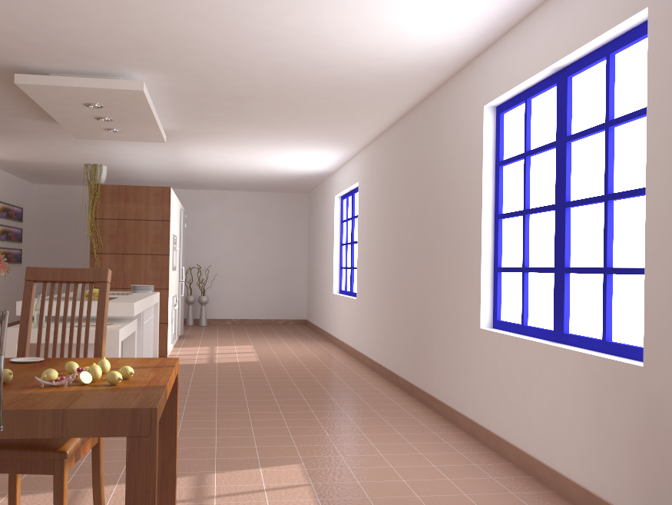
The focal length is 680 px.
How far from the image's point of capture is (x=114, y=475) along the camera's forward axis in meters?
3.44

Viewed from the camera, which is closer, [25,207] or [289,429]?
[289,429]

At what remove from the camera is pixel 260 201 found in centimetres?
1285

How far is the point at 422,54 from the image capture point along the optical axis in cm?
451

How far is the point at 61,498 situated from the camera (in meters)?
2.15

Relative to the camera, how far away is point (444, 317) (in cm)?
509

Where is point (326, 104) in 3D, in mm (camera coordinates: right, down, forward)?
(-80, -1284, 5917)

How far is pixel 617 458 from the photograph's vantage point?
9.42 feet

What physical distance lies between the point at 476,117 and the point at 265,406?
104 inches

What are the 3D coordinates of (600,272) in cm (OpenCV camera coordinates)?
(123, 9, 320)

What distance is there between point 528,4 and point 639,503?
2509 mm

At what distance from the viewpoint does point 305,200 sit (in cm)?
1299

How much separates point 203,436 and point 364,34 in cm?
268

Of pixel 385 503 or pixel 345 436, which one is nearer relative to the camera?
pixel 385 503

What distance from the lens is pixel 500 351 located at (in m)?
4.08

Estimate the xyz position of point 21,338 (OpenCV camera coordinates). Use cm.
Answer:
(-122, 33, 262)

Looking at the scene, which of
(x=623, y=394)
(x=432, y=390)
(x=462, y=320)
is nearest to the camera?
(x=623, y=394)

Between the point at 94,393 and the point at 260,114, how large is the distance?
487cm

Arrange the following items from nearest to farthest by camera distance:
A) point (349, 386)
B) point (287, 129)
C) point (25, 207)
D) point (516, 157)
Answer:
point (516, 157), point (349, 386), point (287, 129), point (25, 207)

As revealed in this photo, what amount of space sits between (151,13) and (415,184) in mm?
2817

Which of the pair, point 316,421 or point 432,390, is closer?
point 316,421

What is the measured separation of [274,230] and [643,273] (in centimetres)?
1031

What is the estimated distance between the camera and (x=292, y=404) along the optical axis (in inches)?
210
